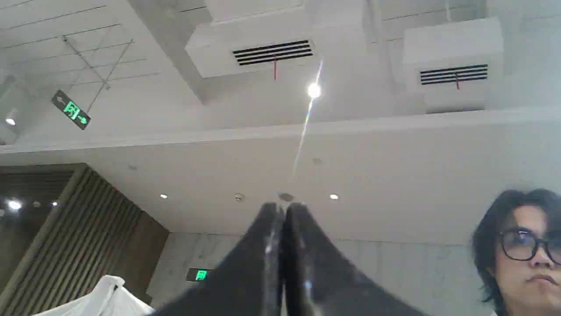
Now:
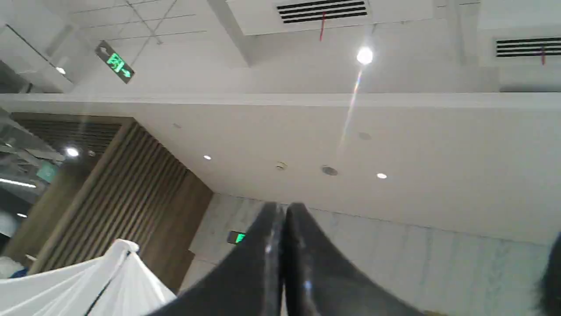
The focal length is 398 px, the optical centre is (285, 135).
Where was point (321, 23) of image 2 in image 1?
[273, 63]
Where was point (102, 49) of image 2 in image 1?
[59, 98]
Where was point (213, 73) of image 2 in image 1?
[168, 114]
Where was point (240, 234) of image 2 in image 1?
[199, 270]
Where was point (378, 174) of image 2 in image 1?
[330, 196]
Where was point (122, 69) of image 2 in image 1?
[78, 116]
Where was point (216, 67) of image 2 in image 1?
[170, 107]
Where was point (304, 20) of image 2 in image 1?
[258, 62]
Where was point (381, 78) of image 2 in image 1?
[327, 108]
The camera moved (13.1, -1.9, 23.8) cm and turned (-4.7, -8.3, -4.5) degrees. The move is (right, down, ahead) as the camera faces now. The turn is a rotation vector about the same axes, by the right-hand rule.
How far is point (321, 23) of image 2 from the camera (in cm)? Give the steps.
In image 1: (273, 63)
Lens distortion: small
Corrected for the turn = (273, 63) rotated by (4.7, 8.3, 4.5) degrees = (338, 30)
Disparity in x = 338 − 321 = 17 px
Pixels from centre = 338 − 285 = 53 px
Depth = (focal length × move right − pixels from centre × move ahead) / disparity = (398 × 13.1 − 53 × 23.8) / 17 = (5213.8 − 1261.4) / 17 = 3952.4 / 17 = 232.5 cm
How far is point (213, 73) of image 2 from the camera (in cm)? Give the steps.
In image 1: (168, 114)
Lens distortion: small
Corrected for the turn = (168, 114) rotated by (4.7, 8.3, 4.5) degrees = (231, 75)
Disparity in x = 231 − 213 = 18 px
Pixels from centre = 231 − 285 = -54 px
Depth = (focal length × move right − pixels from centre × move ahead) / disparity = (398 × 13.1 − (-54) × 23.8) / 18 = (5213.8 − (-1285.2)) / 18 = 6499 / 18 = 361.1 cm
